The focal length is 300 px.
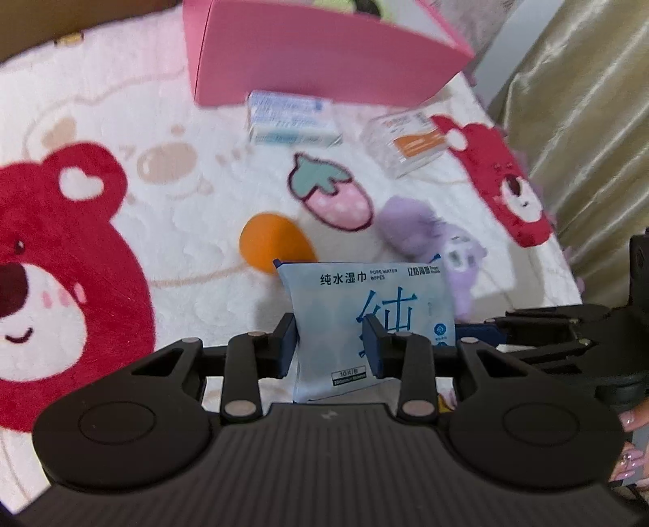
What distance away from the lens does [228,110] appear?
9.33 inches

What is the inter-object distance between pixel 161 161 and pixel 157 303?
0.108 metres

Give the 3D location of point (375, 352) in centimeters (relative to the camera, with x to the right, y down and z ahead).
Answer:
(1.9, 3.9, 11.2)

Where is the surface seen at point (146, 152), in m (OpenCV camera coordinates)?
(-0.140, -0.076, 0.195)

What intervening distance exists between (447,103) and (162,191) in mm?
391

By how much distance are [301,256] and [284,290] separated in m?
0.028

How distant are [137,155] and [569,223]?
0.917 meters

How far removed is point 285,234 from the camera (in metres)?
0.218

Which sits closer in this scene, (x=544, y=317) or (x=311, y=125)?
(x=544, y=317)

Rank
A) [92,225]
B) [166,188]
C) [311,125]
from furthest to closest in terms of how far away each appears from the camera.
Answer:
[311,125] → [166,188] → [92,225]

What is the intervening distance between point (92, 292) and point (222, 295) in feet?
0.295

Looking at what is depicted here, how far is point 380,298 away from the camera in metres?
0.168

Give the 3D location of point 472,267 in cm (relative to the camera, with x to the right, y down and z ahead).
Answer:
(12.1, 1.4, 23.4)

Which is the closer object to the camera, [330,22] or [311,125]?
[330,22]

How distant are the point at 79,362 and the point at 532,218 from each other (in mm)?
526

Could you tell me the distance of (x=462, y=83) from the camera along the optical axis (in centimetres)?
41.9

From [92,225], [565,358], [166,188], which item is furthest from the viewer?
[166,188]

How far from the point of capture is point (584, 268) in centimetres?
55.7

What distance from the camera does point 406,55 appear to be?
0.241 metres

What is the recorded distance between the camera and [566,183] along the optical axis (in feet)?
1.954

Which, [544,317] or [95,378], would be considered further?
[544,317]

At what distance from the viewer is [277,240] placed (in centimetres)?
21.4

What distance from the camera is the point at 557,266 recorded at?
0.364 meters
